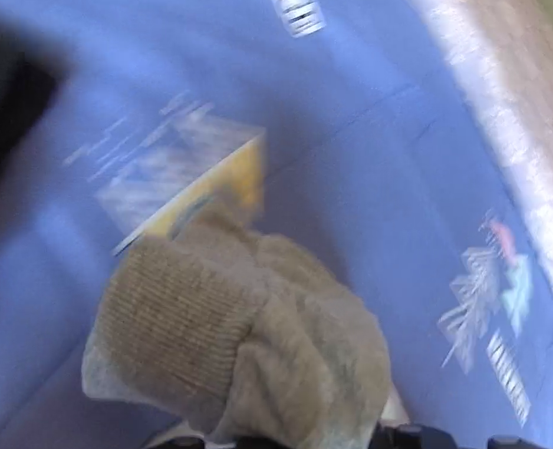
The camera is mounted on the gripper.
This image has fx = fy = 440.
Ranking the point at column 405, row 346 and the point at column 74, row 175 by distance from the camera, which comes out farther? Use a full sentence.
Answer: Of the point at column 405, row 346 and the point at column 74, row 175, the more distant from the viewpoint is the point at column 405, row 346.
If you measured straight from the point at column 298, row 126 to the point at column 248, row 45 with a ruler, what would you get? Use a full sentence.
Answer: The distance separating the point at column 298, row 126 and the point at column 248, row 45 is roughly 3.1 in.
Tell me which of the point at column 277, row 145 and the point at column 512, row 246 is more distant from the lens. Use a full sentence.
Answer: Checking the point at column 277, row 145 against the point at column 512, row 246, the farther from the camera turns out to be the point at column 512, row 246.
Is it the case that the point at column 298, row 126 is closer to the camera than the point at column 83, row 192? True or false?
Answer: false
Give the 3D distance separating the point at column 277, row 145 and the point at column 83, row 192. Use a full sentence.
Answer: The distance separating the point at column 277, row 145 and the point at column 83, row 192 is roughly 5.9 in.
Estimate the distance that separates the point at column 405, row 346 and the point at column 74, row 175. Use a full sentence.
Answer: A string stretched from the point at column 405, row 346 to the point at column 74, row 175 would measure 11.5 in.
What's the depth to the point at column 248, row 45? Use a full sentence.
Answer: Along the camera's viewing axis, the point at column 248, row 45 is 13.1 in out.
